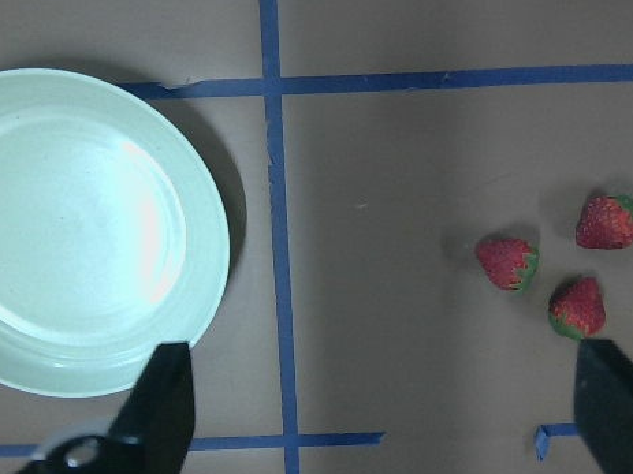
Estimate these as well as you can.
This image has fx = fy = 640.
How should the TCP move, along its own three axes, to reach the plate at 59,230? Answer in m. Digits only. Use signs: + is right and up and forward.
[-0.182, -0.024, 0.220]
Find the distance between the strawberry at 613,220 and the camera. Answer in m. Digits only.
0.363
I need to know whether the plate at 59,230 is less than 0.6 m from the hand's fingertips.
yep
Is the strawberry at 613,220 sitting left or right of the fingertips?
right
